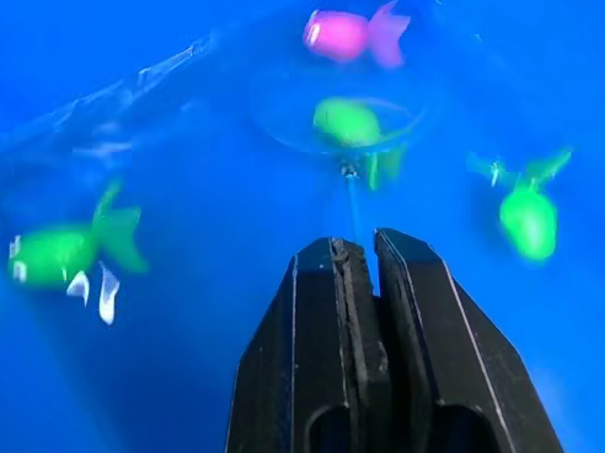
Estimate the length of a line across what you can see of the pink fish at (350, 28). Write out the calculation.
Physical span ~ 3.5 cm
Endpoints: (306, 23), (399, 35)
Apparent span = sqrt((399 - 306)**2 + (35 - 23)**2) = 94 px
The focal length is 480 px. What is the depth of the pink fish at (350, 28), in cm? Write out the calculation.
Depth = focal length * physical span / apparent span = 480 * 3.5 / 94 = 17.9 cm
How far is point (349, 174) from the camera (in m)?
0.161
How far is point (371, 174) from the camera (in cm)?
16.1
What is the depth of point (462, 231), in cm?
15.2
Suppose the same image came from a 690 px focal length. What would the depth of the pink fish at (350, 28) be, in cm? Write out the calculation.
Depth = focal length * physical span / apparent span = 690 * 3.5 / 94 = 25.7 cm
